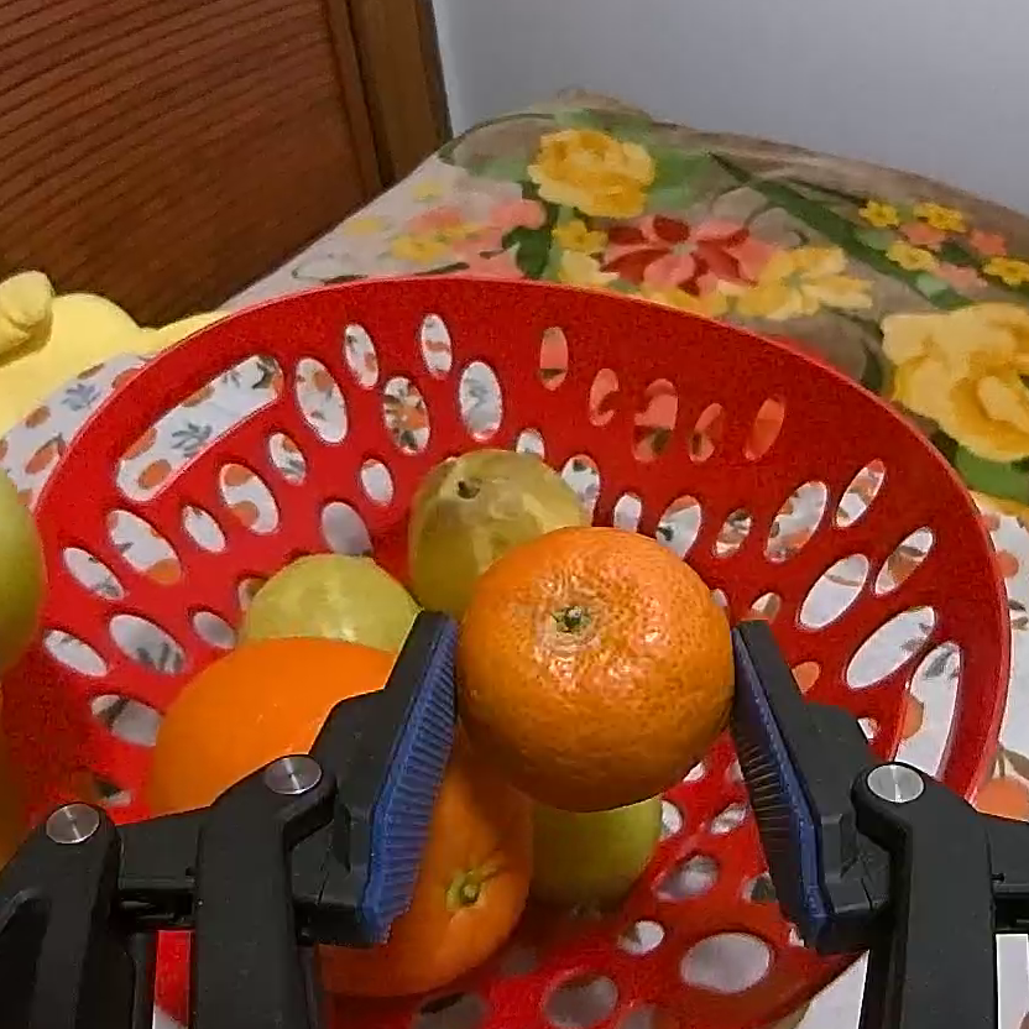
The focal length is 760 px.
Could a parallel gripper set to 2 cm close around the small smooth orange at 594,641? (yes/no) no
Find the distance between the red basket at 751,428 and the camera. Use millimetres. I'd say 230 mm.
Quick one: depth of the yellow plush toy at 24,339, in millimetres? Somewhere near 591 mm.
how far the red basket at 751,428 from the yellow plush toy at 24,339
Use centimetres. 71.0 cm
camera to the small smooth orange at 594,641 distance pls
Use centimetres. About 10.3 cm.
